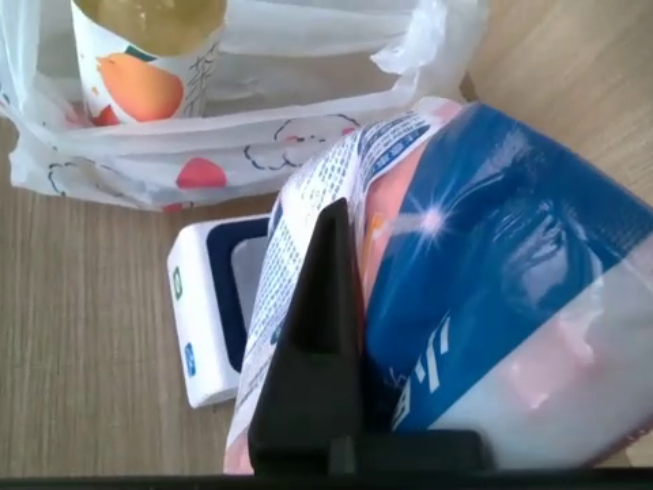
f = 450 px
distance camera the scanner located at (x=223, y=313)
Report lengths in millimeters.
The camera is 224 mm from the scanner located at (x=223, y=313).
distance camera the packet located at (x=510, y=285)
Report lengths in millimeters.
The camera is 64 mm from the packet located at (x=510, y=285).
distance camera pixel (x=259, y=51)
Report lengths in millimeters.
The camera is 357 mm from pixel (x=259, y=51).
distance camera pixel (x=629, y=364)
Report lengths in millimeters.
The camera is 55 mm from pixel (x=629, y=364).
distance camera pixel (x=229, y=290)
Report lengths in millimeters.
The camera is 231 mm from pixel (x=229, y=290).
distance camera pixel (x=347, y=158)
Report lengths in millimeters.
The camera is 125 mm from pixel (x=347, y=158).
